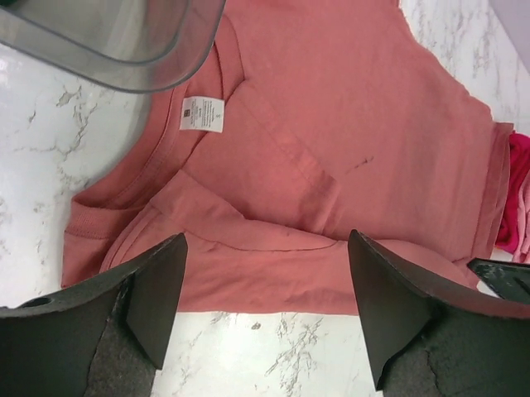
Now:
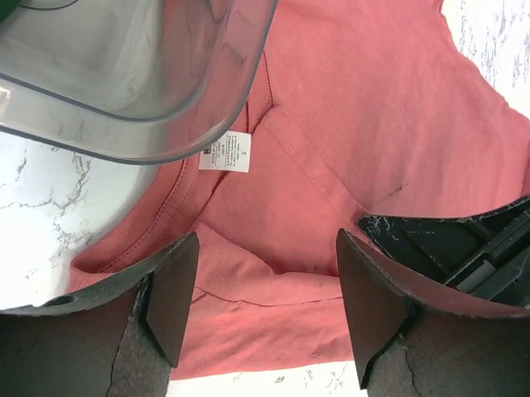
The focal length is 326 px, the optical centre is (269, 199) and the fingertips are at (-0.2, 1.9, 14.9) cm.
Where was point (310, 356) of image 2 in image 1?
[283, 303]
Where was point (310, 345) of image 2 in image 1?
[283, 293]
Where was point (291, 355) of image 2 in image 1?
[265, 300]
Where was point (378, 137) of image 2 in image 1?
[342, 114]
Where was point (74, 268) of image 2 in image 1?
[74, 205]
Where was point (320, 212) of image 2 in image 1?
[289, 175]
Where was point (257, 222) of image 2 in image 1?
[233, 179]
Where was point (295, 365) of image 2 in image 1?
[269, 311]
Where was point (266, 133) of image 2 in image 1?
[238, 103]
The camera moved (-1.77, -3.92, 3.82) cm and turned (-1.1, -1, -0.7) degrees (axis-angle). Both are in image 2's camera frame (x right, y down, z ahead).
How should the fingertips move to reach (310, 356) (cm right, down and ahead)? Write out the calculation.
Same point in image 1: (283, 303)
Lens distortion: small
With the camera's turn undone = (283, 303) rotated by (1.1, 1, 0.7) degrees = (287, 296)
Parallax in y = 296 - 356 = -60 px
Pixels from centre = 296 - 199 = 97 px
Depth = (focal length * move down - pixels from centre * move ahead) / parallax = (326 * (-3.92) - 97 * 3.82) / (-60) = (-1277.92 - 370.54) / (-60) = -1648.46 / (-60) = 27.5 cm
Right of the camera ≈ 3.5 cm
Down from the camera ≈ 13.4 cm
From the fingertips = (right, down, depth) - fingertips = (3.5, 13.4, 27.5) - (-0.2, 1.9, 14.9) = (3.7, 11.5, 12.6) cm
Between the fingers? no
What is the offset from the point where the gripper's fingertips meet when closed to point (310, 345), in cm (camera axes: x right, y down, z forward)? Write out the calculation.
Same point in image 1: (283, 293)
Lens distortion: small
With the camera's turn undone = (283, 293) rotated by (1.1, 1, 0.7) degrees = (288, 287)
Parallax in y = 287 - 345 = -58 px
Pixels from centre = 287 - 199 = 88 px
Depth = (focal length * move down - pixels from centre * move ahead) / parallax = (326 * (-3.92) - 88 * 3.82) / (-58) = (-1277.92 - 336.16) / (-58) = -1614.08 / (-58) = 27.8 cm
Right of the camera = (x - centre x) * depth / focal length = (310 - 269) * 27.8 / 326 = 3.5 cm
Down from the camera = (y - centre y) * depth / focal length = (345 - 199) * 27.8 / 326 = 12.5 cm
From the fingertips = (right, down, depth) - fingertips = (3.5, 12.5, 27.8) - (-0.2, 1.9, 14.9) = (3.7, 10.6, 12.9) cm
Between the fingers? no
